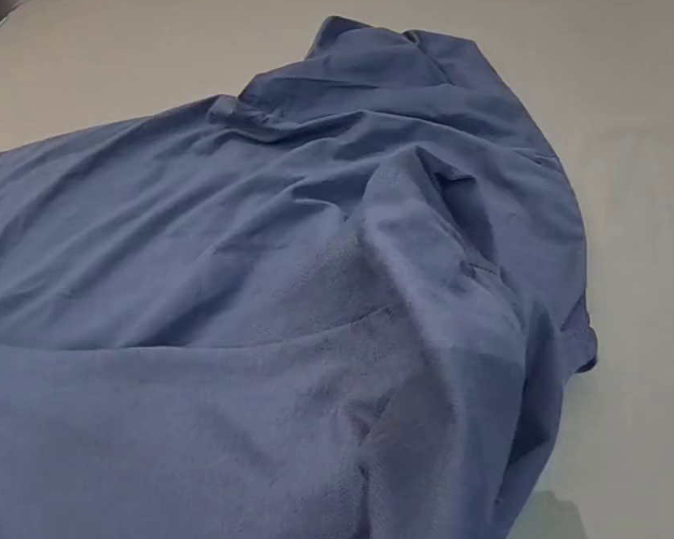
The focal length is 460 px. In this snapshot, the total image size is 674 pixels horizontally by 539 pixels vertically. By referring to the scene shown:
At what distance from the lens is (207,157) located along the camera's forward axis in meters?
0.34

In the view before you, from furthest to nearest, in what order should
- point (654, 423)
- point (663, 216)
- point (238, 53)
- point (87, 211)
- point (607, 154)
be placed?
point (238, 53) → point (87, 211) → point (607, 154) → point (663, 216) → point (654, 423)

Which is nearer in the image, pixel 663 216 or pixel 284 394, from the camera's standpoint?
pixel 284 394

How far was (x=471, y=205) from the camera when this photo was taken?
0.26 metres

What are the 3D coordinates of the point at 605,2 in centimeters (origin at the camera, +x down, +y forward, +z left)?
(-35.9, 45.9, -31.1)

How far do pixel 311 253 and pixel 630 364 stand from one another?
0.614 feet

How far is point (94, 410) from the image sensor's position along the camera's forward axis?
8.99 inches

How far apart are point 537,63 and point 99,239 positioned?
0.39 meters

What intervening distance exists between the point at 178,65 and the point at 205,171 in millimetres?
232

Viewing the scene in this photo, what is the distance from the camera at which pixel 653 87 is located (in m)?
0.34

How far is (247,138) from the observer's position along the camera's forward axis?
338 millimetres

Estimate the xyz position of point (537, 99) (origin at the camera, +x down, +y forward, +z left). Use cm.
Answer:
(-14.8, 34.4, -15.8)

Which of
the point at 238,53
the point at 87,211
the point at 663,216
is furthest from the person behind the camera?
the point at 238,53

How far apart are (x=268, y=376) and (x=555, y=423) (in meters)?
0.14

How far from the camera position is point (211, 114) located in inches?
13.91

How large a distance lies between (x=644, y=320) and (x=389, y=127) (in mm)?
203

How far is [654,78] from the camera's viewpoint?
1.157 ft

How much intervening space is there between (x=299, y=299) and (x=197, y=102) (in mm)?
222

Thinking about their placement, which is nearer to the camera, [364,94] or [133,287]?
[133,287]

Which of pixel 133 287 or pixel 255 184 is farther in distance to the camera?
pixel 255 184

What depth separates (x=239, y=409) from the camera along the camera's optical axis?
215 mm

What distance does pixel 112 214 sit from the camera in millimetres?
318

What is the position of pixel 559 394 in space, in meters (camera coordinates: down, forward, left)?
(0.059, 0.196, -0.106)
